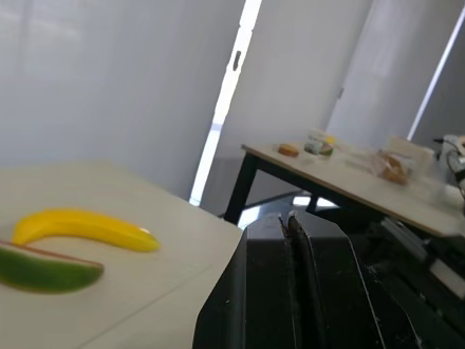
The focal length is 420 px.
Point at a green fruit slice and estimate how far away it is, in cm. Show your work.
Position in the image: (24, 268)
Edges: (30, 290), (39, 250)
Apparent size = √((39 − 30)² + (290 − 250)²) = 41 px
Real size ≈ 4.3 cm
Distance from the camera = focal length × real size ÷ apparent size = 420 × 4.3 ÷ 41 = 44.0 cm
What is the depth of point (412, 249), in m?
0.20
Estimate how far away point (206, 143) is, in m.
1.40
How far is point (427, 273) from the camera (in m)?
0.19
